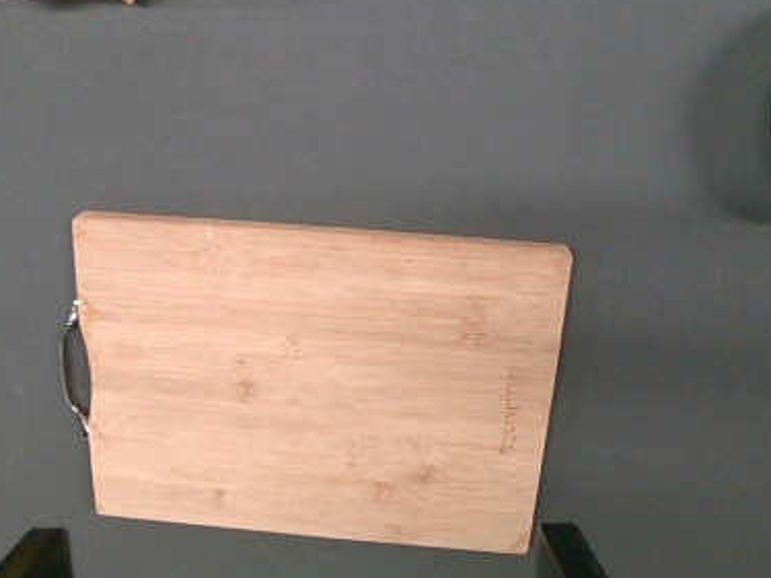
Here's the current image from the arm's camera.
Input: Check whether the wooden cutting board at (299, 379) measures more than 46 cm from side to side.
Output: Nope
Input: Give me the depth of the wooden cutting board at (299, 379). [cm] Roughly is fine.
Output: 56 cm
